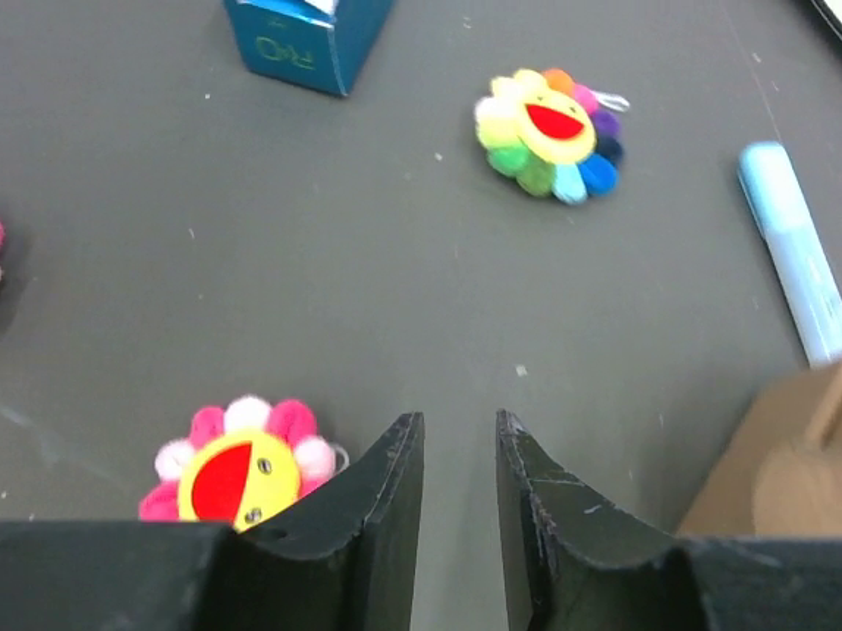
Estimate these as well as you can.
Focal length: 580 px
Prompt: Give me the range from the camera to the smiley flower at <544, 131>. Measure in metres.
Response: 0.253 m

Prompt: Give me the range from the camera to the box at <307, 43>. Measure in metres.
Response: 0.232 m

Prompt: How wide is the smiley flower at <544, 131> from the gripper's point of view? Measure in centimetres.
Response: 6.8 cm

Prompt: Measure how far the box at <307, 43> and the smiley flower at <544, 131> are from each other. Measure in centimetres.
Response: 10.6 cm

